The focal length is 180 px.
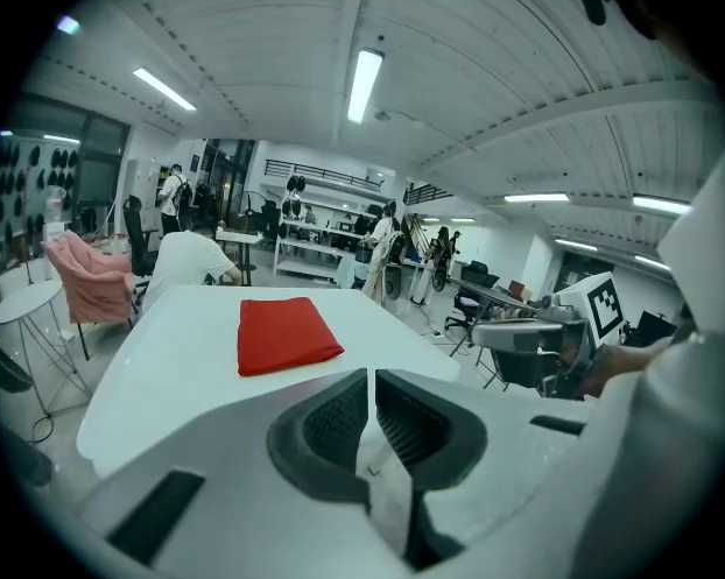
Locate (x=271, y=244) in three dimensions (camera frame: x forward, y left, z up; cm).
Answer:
(378.4, 213.9, 104.9)

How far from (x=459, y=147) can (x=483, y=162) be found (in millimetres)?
594

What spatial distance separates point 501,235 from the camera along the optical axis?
4.33 meters

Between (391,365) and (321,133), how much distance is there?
13.285 ft

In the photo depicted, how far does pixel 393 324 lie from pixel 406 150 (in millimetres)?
3692

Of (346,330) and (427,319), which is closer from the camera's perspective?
(346,330)

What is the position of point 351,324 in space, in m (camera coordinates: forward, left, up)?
(0.555, 0.035, -0.112)

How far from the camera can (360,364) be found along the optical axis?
38.8cm

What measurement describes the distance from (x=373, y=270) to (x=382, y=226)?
584 millimetres

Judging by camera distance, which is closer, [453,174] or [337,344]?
[337,344]

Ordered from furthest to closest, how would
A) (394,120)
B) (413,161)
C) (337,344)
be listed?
(413,161) → (394,120) → (337,344)

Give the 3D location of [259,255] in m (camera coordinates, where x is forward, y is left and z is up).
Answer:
(3.694, 2.375, 0.764)

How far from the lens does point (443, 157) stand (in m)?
2.49

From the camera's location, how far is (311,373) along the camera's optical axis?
0.33 m

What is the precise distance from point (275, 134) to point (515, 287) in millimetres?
6838

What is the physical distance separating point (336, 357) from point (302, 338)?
8.9cm

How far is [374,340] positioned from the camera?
0.49m

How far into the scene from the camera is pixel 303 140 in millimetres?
2819

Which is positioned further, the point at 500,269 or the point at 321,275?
the point at 500,269

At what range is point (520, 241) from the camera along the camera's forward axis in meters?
3.76

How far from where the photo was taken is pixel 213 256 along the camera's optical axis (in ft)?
3.15

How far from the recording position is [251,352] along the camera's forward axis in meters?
0.30

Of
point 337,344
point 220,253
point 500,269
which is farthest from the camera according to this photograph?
point 500,269
